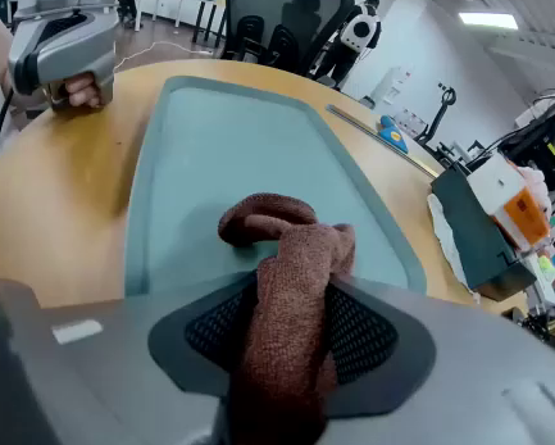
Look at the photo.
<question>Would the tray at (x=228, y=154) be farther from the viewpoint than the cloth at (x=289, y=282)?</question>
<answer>yes</answer>
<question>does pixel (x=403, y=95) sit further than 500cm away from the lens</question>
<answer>no</answer>
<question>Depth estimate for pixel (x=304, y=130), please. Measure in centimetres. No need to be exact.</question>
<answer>It's about 27cm away.</answer>
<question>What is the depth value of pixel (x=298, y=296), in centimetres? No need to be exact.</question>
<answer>Somewhere near 8cm.</answer>
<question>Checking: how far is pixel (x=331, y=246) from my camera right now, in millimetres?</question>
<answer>104mm from the camera.</answer>
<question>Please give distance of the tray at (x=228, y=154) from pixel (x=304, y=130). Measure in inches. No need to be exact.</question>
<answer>roughly 6in</answer>
